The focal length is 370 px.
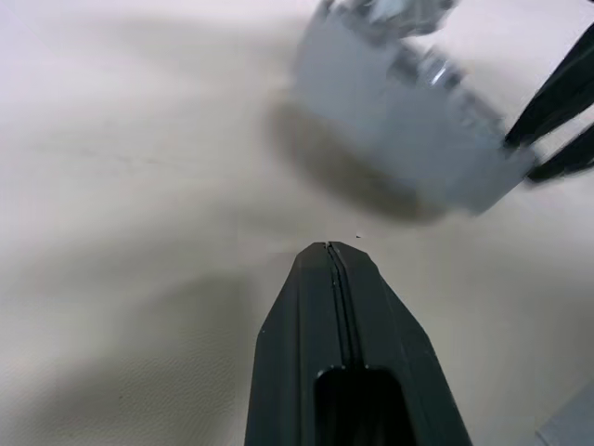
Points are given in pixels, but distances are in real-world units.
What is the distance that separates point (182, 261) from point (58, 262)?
36 millimetres

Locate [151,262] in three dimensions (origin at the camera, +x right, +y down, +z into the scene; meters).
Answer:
(-0.046, 0.012, 0.116)

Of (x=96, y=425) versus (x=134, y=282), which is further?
(x=134, y=282)

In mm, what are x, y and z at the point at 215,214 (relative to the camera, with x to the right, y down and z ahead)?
(-29, -4, 134)

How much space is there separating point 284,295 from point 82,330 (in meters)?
0.06

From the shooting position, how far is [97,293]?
0.350 feet

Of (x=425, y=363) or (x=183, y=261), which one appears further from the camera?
(x=183, y=261)

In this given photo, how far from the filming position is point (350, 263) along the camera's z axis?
0.251 ft

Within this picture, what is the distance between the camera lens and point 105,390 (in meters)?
0.09

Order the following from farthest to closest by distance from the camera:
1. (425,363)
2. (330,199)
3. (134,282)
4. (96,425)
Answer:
(330,199), (134,282), (96,425), (425,363)

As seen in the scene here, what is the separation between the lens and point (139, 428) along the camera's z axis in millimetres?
89

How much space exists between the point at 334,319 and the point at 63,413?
0.07 metres

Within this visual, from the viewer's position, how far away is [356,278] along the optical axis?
7.1 cm

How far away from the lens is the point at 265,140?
15.8cm

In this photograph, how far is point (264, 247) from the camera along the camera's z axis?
0.13 metres

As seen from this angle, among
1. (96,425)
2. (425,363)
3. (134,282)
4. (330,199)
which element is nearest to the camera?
(425,363)

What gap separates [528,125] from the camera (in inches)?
4.28

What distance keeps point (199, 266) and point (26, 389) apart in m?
0.05

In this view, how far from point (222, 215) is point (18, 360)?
0.234ft

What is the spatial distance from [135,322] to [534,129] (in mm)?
129

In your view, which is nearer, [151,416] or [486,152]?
[151,416]

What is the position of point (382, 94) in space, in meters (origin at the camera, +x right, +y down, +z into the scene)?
(0.027, -0.040, 0.113)

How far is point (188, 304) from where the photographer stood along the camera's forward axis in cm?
11.0
